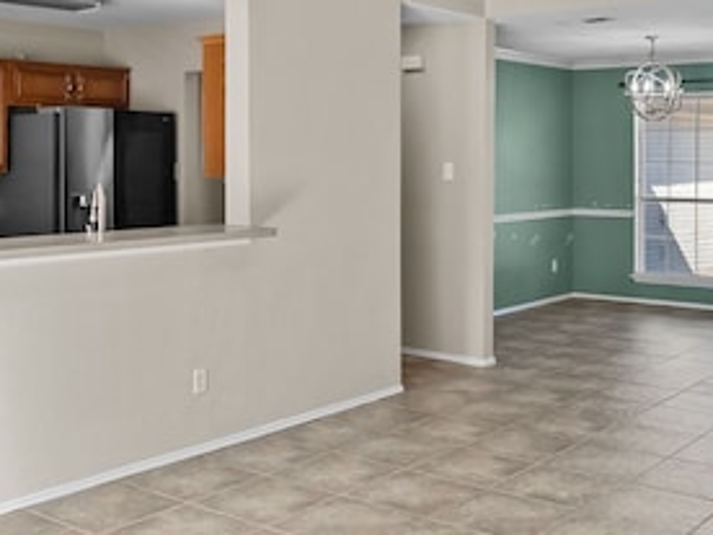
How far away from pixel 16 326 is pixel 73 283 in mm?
287

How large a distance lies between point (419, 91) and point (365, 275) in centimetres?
169

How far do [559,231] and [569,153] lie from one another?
31.2 inches

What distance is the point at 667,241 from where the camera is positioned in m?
9.23

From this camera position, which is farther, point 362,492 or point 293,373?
point 293,373

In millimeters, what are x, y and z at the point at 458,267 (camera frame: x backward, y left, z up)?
(-6549, -679, 10)

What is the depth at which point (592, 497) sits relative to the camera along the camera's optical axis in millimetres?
4054

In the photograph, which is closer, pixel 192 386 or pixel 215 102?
pixel 192 386

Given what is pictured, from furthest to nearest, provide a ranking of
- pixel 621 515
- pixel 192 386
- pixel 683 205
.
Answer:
pixel 683 205 > pixel 192 386 > pixel 621 515

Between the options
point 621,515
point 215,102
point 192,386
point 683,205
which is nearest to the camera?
point 621,515

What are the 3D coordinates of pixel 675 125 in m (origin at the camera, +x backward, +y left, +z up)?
(-9.11, -3.02, 1.34)

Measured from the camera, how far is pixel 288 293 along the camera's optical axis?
5089mm

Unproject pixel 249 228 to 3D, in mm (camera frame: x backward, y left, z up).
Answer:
(-4779, 508, 194)

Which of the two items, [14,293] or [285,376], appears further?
[285,376]

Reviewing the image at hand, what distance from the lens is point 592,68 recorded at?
30.8ft

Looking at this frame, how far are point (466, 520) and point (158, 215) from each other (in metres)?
3.62

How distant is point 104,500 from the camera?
13.5 ft

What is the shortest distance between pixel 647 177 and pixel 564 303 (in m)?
1.45

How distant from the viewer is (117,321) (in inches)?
170

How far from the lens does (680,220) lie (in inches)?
360

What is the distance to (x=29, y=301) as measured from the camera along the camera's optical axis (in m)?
4.02

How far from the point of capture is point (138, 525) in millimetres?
3844

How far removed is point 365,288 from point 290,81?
1259 millimetres
